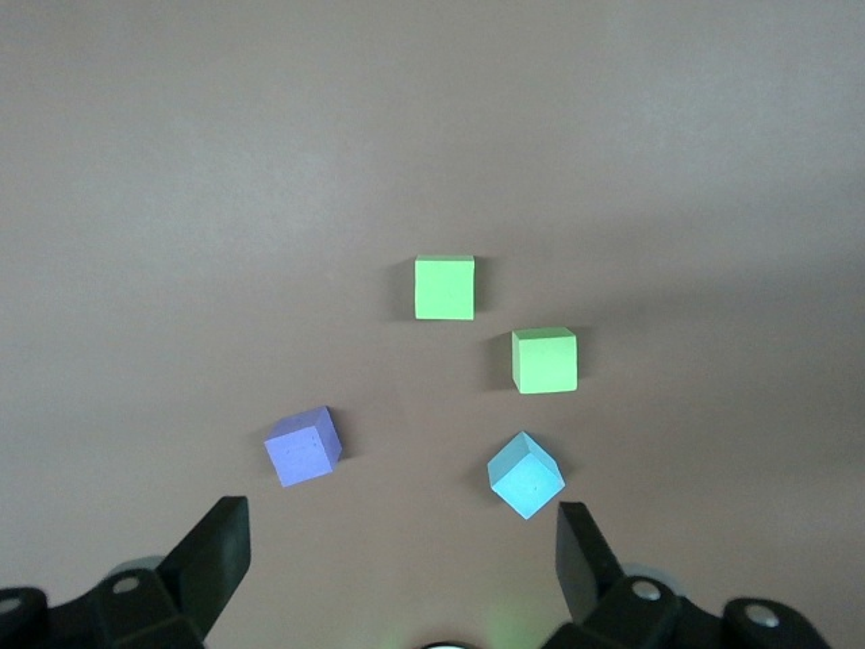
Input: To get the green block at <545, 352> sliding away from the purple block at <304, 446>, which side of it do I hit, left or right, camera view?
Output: left
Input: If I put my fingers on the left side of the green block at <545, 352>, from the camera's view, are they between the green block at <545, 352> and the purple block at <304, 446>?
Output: yes
